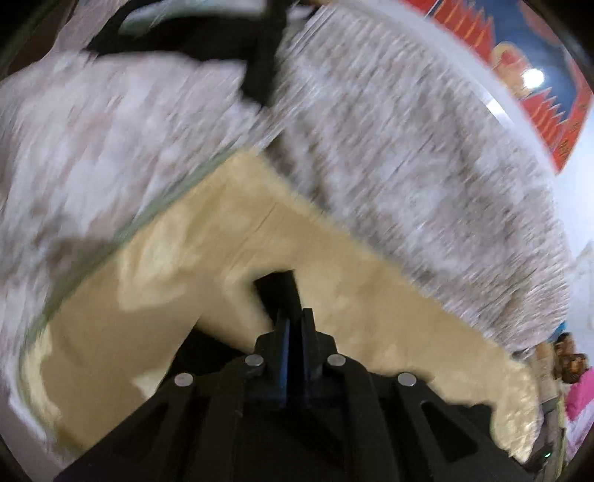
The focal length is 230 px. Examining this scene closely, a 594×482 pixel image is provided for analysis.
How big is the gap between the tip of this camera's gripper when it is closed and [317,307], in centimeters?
17.0

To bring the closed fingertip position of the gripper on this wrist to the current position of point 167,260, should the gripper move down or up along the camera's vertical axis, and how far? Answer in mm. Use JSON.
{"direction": "up", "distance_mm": 29}

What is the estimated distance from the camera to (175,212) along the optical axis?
22.6 cm

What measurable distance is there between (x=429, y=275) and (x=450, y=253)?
7.5cm

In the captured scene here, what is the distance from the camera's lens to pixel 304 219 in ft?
1.23

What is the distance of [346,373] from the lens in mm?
70

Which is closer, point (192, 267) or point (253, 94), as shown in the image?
point (192, 267)

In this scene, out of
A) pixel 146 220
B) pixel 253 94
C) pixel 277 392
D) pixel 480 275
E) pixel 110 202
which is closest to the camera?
pixel 277 392

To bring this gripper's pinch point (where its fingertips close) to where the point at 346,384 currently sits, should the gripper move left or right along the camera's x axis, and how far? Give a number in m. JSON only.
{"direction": "right", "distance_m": 0.018}

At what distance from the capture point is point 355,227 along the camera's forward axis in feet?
1.50

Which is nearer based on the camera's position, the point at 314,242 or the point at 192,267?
the point at 192,267

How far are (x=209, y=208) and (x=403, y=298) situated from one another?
36.8 centimetres

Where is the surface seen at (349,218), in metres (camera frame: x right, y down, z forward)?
(0.115, -0.074, 0.452)

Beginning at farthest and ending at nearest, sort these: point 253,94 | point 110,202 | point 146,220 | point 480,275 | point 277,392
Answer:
point 480,275
point 253,94
point 146,220
point 110,202
point 277,392

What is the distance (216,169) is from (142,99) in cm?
15.1

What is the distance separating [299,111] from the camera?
13.92 inches

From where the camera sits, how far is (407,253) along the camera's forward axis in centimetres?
46.0

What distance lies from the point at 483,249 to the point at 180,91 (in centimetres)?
63.8

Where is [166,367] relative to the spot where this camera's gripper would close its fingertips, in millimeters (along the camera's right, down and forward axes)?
(-107, 60, 24)

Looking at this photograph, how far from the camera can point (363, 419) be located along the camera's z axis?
4.9 cm

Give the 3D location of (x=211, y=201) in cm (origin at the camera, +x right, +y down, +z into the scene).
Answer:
(-10.4, -6.8, 27.2)

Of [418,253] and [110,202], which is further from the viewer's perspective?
[418,253]

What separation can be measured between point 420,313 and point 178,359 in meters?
0.42

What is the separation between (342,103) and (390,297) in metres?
0.37

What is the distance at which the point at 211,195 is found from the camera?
274 mm

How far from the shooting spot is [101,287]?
0.15 metres

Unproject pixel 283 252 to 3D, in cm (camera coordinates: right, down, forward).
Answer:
(-1.3, -0.3, 30.8)
